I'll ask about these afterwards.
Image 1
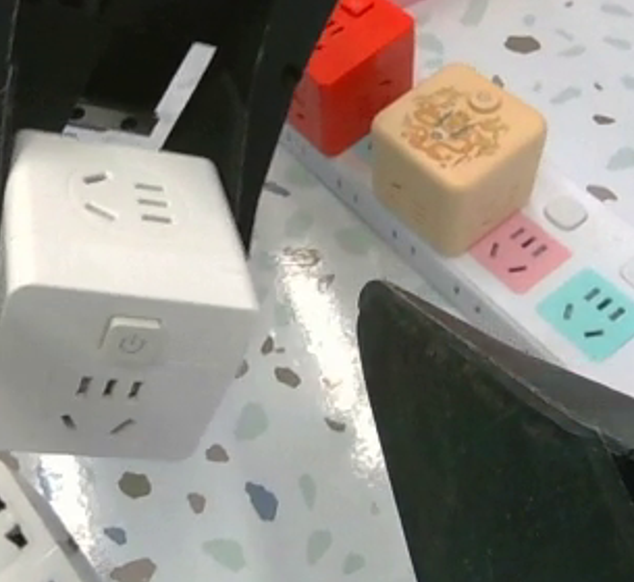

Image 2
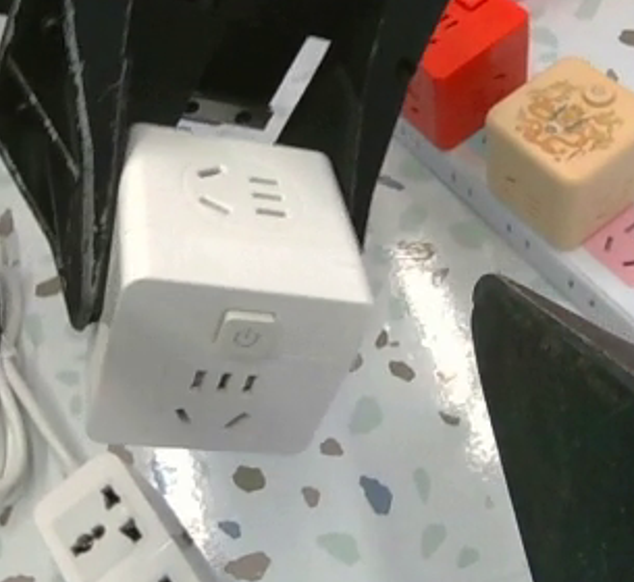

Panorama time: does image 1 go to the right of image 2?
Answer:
yes
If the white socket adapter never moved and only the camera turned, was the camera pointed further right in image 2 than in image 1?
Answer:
no
